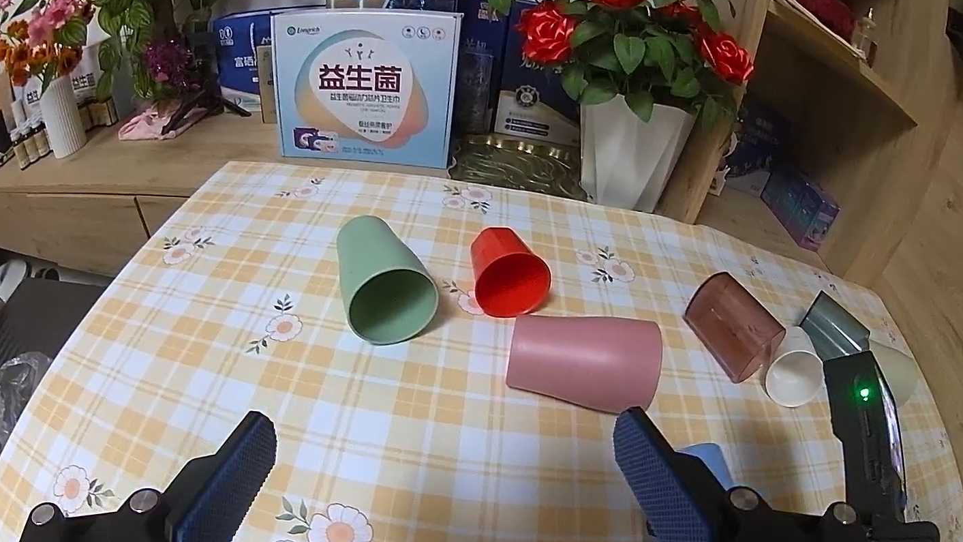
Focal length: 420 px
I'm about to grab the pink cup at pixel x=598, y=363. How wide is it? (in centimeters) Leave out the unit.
6.3
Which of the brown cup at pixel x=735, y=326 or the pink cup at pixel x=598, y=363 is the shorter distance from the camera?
pink cup
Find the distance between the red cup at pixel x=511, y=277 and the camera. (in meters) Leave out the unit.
0.381
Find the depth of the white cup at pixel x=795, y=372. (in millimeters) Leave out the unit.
297
